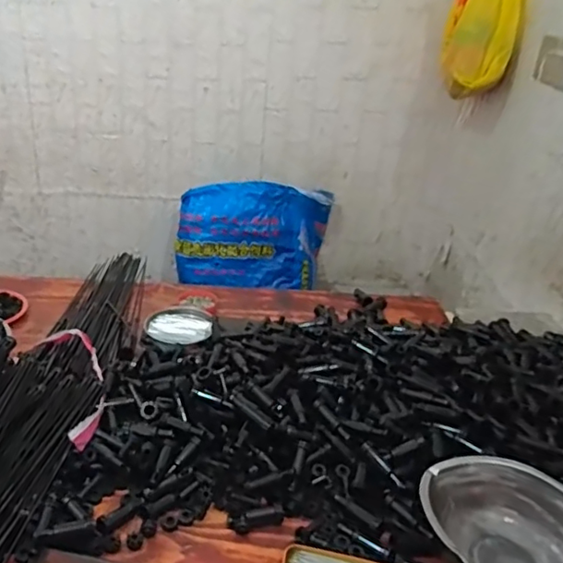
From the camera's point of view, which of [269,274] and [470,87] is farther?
[269,274]

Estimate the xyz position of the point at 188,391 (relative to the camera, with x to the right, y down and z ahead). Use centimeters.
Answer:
(-13.6, 15.9, 80.2)

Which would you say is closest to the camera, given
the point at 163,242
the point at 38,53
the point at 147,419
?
the point at 147,419

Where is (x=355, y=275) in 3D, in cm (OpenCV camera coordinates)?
(26.7, -2.0, 222.1)

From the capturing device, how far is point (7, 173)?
6.401 feet

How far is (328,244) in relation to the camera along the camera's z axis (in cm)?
215.3

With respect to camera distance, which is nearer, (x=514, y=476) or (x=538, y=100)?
(x=514, y=476)

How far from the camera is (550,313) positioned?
1300 millimetres

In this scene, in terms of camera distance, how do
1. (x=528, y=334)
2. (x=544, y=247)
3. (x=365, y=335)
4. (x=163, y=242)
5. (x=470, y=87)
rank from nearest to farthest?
(x=365, y=335) → (x=528, y=334) → (x=544, y=247) → (x=470, y=87) → (x=163, y=242)

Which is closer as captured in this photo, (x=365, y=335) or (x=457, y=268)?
(x=365, y=335)

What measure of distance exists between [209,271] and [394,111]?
805mm

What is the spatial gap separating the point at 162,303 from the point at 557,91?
0.974 m

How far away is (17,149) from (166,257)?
653 millimetres

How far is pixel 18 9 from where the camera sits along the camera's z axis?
1.706 metres

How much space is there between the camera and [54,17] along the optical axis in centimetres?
171.1

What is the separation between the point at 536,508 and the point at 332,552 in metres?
0.234

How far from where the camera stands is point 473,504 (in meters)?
0.705

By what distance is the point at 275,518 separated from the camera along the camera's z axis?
68.3 centimetres

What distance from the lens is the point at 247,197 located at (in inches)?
72.41

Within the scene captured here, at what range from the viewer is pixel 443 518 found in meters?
0.700

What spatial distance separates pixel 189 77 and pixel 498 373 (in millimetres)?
1375

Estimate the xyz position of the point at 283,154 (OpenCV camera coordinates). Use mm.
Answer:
(-3, -434, 1980)

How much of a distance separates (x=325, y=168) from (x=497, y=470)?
1469 mm
